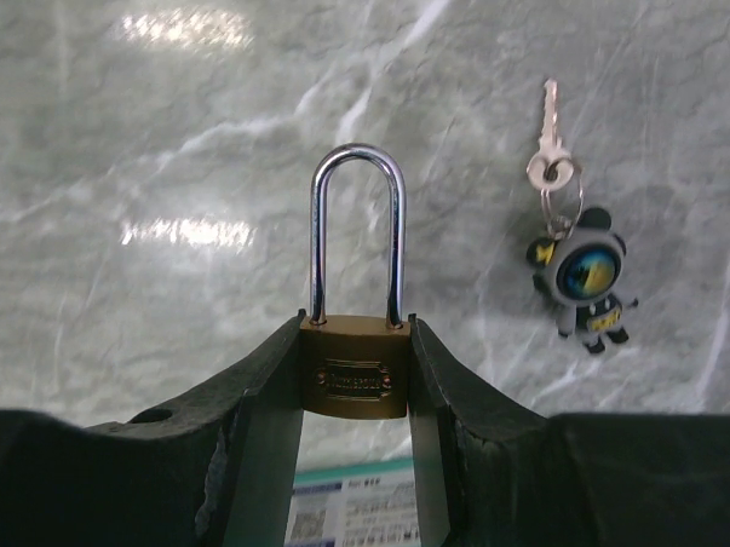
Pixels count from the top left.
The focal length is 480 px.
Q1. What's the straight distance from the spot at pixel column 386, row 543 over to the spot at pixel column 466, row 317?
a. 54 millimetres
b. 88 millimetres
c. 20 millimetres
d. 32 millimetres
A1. b

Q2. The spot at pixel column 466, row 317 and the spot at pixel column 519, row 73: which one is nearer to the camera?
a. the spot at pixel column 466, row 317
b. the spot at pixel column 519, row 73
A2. b

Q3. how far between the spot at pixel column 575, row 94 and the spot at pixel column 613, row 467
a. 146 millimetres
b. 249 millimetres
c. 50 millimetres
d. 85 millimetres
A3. a

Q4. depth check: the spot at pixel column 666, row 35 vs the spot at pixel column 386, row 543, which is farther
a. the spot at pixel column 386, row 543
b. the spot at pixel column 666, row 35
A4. a

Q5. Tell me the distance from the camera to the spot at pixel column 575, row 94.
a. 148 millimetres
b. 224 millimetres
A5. a

